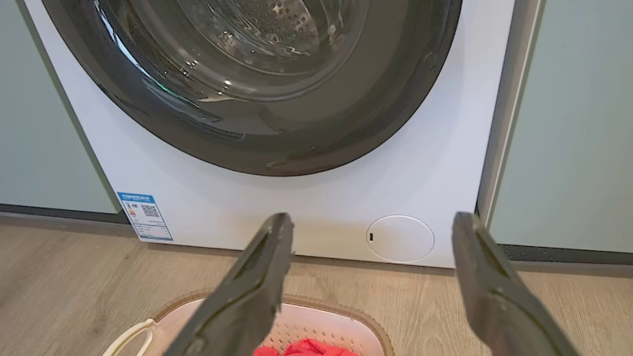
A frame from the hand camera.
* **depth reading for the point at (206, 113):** 55 cm.
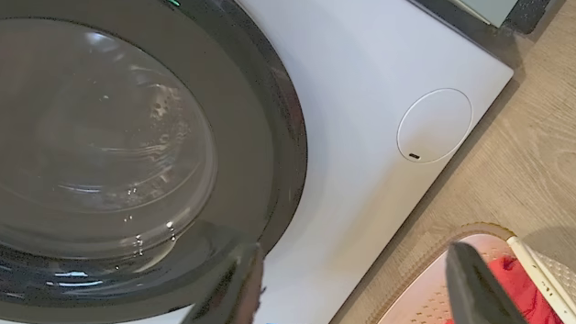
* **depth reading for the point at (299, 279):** 71 cm.
